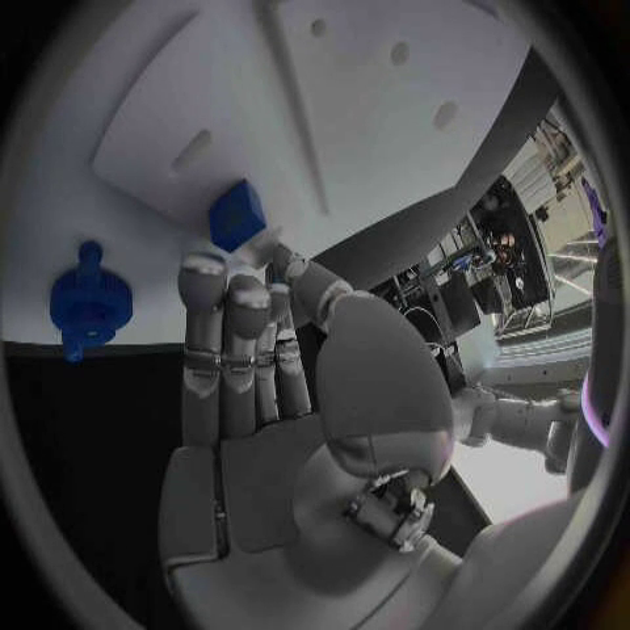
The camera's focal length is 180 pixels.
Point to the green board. Green board not visible.
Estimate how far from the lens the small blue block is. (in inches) 2.4 inches.
